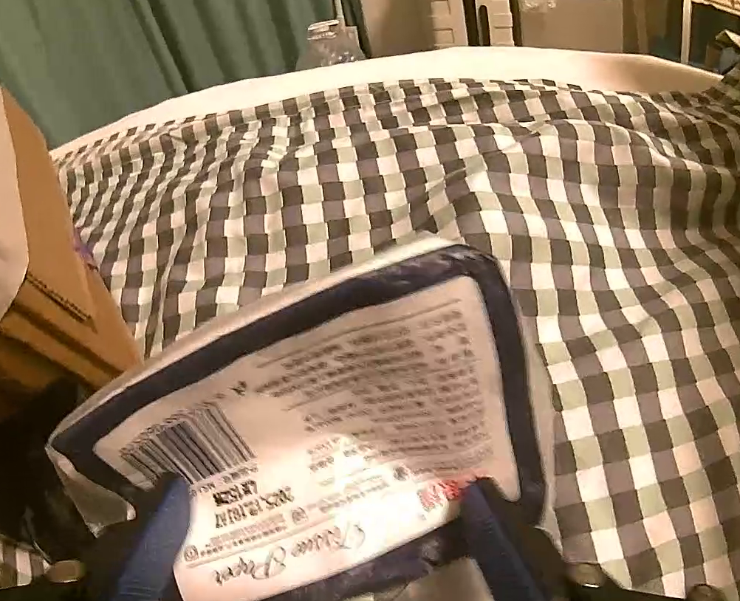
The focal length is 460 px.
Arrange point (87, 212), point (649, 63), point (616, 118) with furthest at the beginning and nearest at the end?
point (649, 63), point (87, 212), point (616, 118)

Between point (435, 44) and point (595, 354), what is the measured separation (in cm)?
146.1

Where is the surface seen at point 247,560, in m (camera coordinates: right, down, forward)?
(-0.030, 0.064, 0.096)

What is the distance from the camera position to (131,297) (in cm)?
20.0

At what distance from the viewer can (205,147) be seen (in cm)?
26.2

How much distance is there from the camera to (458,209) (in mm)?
171

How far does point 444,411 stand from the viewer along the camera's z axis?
96mm

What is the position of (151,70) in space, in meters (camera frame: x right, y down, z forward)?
(-0.903, -1.033, 1.629)

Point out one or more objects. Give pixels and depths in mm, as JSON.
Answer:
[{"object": "tissue pack", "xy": [328, 426], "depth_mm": 95}, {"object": "white suitcase", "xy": [466, 2], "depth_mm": 1193}]

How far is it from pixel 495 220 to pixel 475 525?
10.9cm

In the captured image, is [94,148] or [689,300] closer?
[689,300]

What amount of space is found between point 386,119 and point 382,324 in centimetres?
18.0

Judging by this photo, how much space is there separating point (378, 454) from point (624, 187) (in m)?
0.162

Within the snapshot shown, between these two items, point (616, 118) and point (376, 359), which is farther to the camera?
point (616, 118)

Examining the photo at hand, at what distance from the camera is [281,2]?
61.12 inches

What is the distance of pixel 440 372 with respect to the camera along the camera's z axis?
92 mm

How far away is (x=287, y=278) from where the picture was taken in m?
0.183

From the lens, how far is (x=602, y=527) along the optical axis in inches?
4.22
